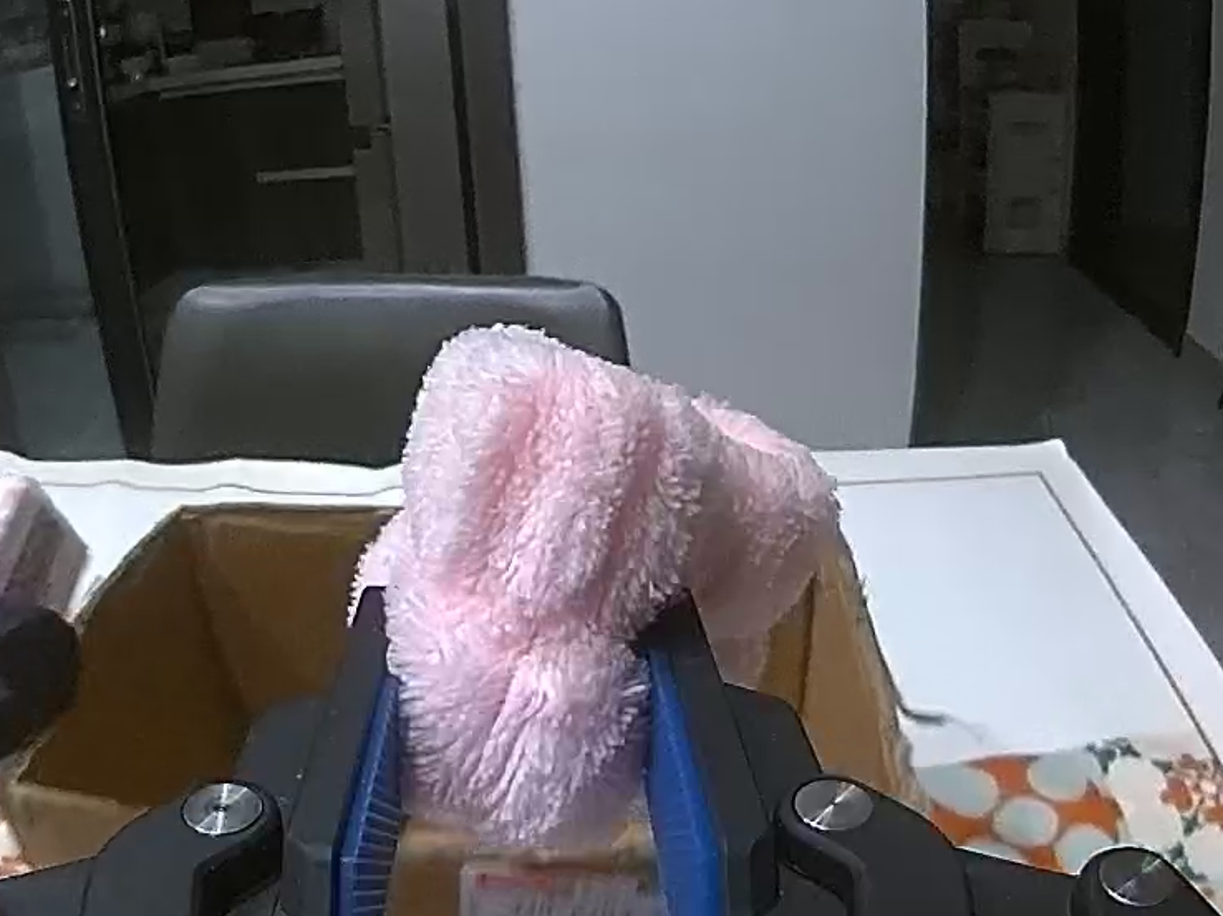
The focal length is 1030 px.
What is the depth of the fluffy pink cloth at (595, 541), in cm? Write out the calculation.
Real size ≈ 5.5 cm
Opposite edges: (482, 830), (658, 381)
Size in the image = sqrt((658 - 482)^2 + (830 - 381)^2) = 482 px
Depth = focal length * real size / size in the image = 1030 * 5.5 / 482 = 11.8 cm
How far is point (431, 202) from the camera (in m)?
1.608
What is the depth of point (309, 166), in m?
3.408
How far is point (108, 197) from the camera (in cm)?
162.3
